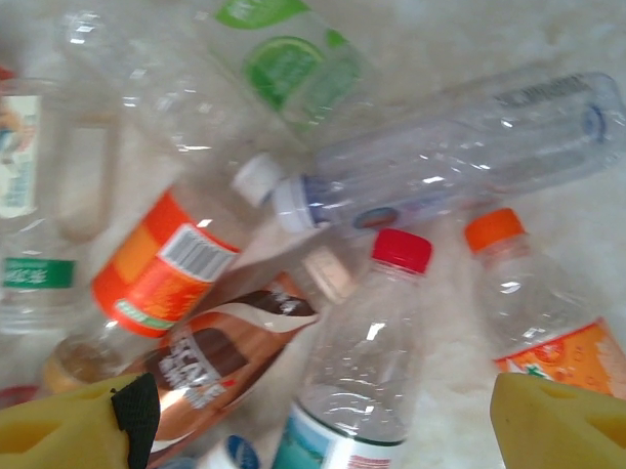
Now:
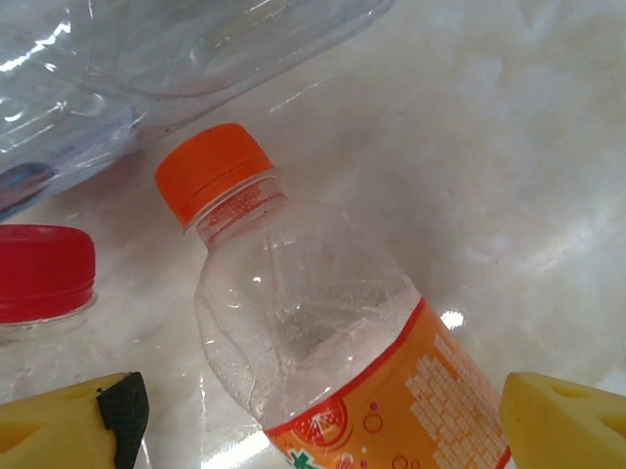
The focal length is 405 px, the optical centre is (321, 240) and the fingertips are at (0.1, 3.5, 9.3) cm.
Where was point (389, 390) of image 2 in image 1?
[587, 343]
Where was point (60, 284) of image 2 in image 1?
[416, 261]
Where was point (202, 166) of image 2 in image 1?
[492, 227]
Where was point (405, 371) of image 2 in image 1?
[596, 338]
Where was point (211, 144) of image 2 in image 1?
[499, 218]
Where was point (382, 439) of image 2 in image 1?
[582, 366]
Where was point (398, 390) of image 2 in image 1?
[591, 345]
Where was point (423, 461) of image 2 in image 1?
[602, 383]
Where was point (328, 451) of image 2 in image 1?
[551, 365]
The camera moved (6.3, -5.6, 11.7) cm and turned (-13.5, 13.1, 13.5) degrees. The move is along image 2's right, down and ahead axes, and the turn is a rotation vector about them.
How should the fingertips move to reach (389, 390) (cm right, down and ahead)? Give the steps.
Match in image 1: (587, 343)
Lens distortion: small
Corrected for the turn = (587, 343) rotated by (13.5, -13.1, -13.5) degrees = (471, 194)
Disparity in y = 194 - 390 = -196 px
Pixels from centre = 194 - 240 = -46 px
Depth = (focal length · move down - pixels from centre · move ahead) / disparity = (405 · (-5.6) - (-46) · 11.7) / (-196) = (-2268 - (-538.2)) / (-196) = -1729.8 / (-196) = 8.8 cm
Right of the camera = (x - centre x) · depth / focal length = (389 - 321) · 8.8 / 405 = 1.5 cm
Down from the camera = (y - centre y) · depth / focal length = (390 - 240) · 8.8 / 405 = 3.3 cm
From the fingertips = (right, down, depth) - fingertips = (1.5, 3.3, 8.8) - (0.1, 3.5, 9.3) = (1.4, -0.2, -0.5) cm
Between the fingers? yes
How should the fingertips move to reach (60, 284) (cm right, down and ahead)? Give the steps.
Match in image 1: (416, 261)
Lens distortion: small
Corrected for the turn = (416, 261) rotated by (13.5, -13.1, -13.5) degrees = (314, 154)
Disparity in x = 314 - 60 = 254 px
Pixels from centre = 314 - 321 = -7 px
Depth = (focal length · move right - pixels from centre · move ahead) / disparity = (405 · 6.3 - (-7) · 11.7) / 254 = (2551.5 - (-81.9)) / 254 = 2633.4 / 254 = 10.4 cm
Right of the camera = (x - centre x) · depth / focal length = (60 - 321) · 10.4 / 405 = -6.7 cm
Down from the camera = (y - centre y) · depth / focal length = (284 - 240) · 10.4 / 405 = 1.1 cm
From the fingertips = (right, down, depth) - fingertips = (-6.7, 1.1, 10.4) - (0.1, 3.5, 9.3) = (-6.8, -2.4, 1.1) cm
Between the fingers? no
